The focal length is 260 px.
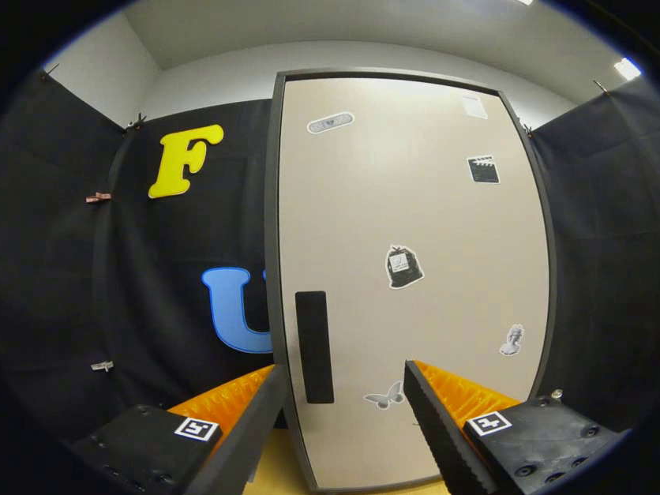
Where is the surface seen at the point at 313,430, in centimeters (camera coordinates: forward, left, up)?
(24.8, 2.5, -26.5)

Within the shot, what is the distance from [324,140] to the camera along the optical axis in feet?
0.937

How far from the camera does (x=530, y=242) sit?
254mm

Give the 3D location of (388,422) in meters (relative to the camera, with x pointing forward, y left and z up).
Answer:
(0.244, -0.070, -0.249)

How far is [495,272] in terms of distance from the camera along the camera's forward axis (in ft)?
0.839

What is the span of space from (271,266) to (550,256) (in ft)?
1.154

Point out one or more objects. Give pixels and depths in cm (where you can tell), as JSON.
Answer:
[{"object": "white ceiling", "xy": [321, 9]}, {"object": "shoe cabinet door", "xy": [415, 278], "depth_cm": 26.2}]

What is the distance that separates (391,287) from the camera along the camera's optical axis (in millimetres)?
263

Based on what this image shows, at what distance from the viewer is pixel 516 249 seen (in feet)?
0.839

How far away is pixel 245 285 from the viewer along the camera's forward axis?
71.8cm

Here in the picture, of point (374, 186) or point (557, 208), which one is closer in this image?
point (374, 186)

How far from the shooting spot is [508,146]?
26.7 centimetres

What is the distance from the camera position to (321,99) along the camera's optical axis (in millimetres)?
293

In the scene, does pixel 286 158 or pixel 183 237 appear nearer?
pixel 286 158

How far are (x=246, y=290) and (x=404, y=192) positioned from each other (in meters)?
0.588

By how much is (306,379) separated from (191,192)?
0.754m

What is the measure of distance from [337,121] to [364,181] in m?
0.101
